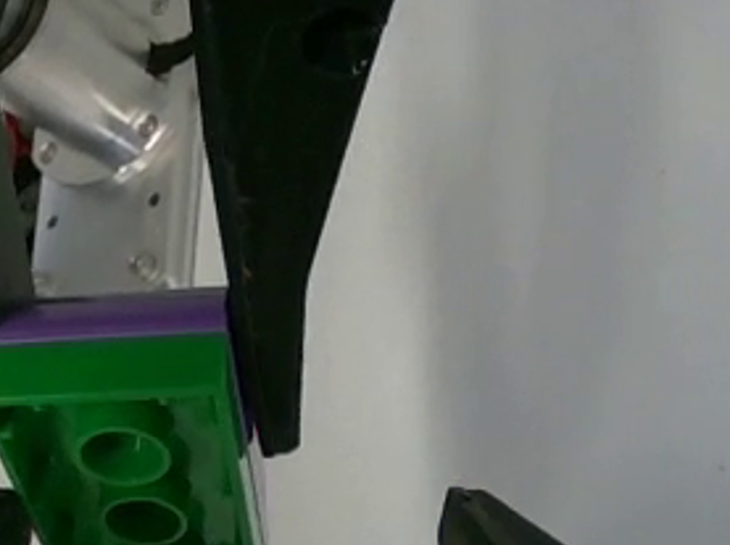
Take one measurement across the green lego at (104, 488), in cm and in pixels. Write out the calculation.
Real size ≈ 3.2 cm
Opposite edges: (22, 496), (245, 477)
Size in pixels = √((245 - 22)² + (496 - 477)²) = 224 px
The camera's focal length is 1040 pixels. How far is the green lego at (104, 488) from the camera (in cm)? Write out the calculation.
Distance = focal length × real size / size in pixels = 1040 × 3.2 / 224 = 14.9 cm
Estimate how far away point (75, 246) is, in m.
0.46
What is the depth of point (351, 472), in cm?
36.6
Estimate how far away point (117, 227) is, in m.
0.44
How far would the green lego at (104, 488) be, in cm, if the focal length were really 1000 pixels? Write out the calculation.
Distance = focal length × real size / size in pixels = 1000 × 3.2 / 224 = 14.3 cm
